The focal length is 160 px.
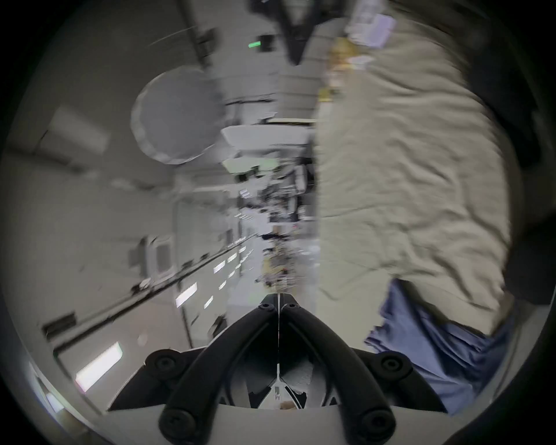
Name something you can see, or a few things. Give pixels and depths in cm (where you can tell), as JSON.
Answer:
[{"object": "pale green sheeted bed", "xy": [407, 180], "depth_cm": 31.8}, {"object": "soft blue cloth shirt", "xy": [444, 355]}]

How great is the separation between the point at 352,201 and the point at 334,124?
38.8 cm

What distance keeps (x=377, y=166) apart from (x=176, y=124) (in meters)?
1.439

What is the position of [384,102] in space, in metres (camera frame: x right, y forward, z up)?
(0.288, 0.304, 0.329)

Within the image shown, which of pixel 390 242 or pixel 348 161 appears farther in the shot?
pixel 348 161

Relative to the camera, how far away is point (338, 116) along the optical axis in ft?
1.982

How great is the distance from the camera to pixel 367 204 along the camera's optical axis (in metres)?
0.538

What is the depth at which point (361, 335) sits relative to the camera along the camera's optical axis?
1.907 feet

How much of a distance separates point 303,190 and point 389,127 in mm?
2736

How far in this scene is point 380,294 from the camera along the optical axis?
462 mm

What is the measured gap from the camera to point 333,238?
1021 mm

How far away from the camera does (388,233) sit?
1.391ft

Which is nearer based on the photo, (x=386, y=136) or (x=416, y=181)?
(x=416, y=181)

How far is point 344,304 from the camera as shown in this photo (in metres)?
0.856

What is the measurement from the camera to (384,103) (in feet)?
1.013

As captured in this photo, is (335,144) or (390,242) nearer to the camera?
(390,242)

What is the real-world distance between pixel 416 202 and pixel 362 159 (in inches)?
11.17

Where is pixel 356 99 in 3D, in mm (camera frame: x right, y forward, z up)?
(273, 425, 431)
